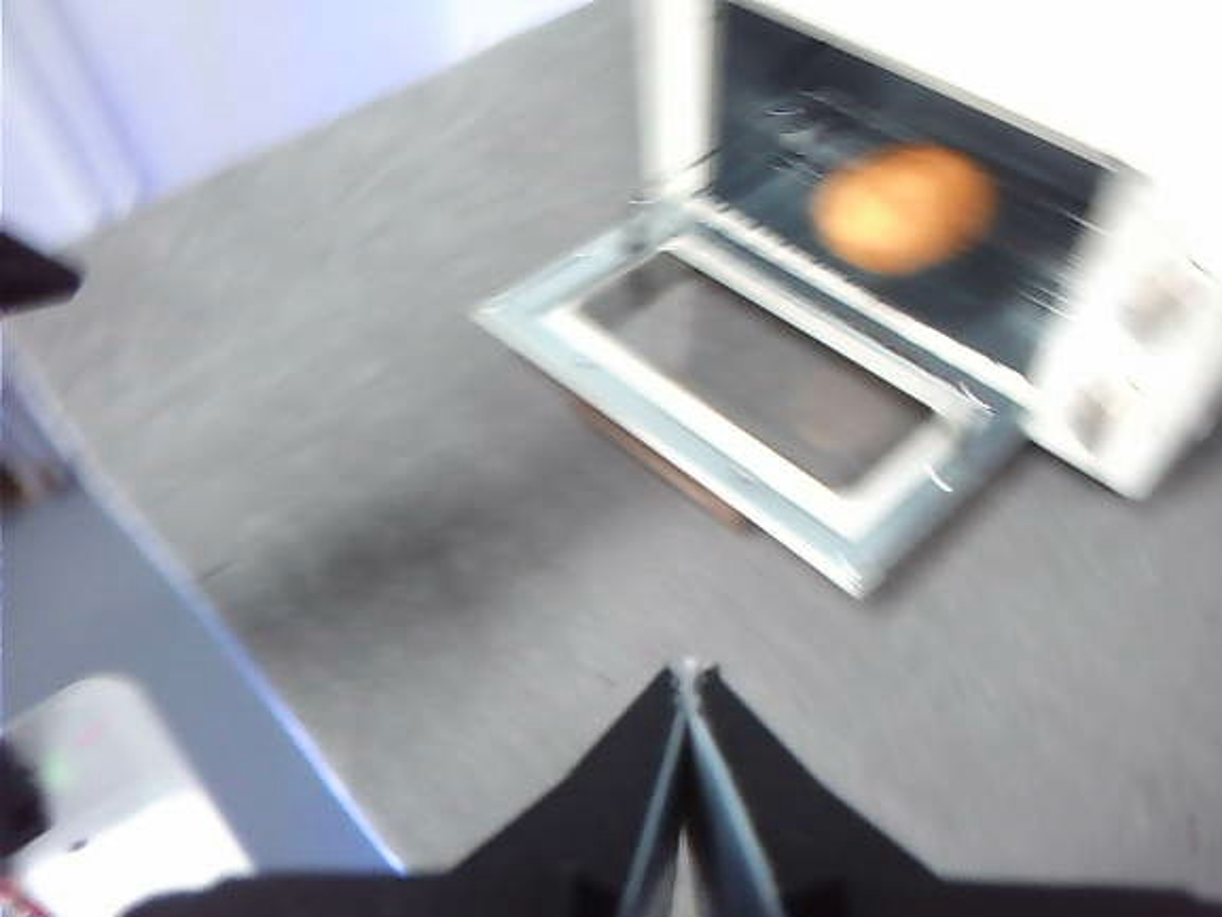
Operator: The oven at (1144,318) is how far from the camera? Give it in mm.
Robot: 426 mm
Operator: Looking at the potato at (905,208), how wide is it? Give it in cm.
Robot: 6.8 cm
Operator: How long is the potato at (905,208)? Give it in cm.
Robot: 9.5 cm
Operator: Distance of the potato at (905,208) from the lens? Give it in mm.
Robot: 501 mm
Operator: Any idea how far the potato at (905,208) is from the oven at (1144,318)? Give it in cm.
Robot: 13.8 cm
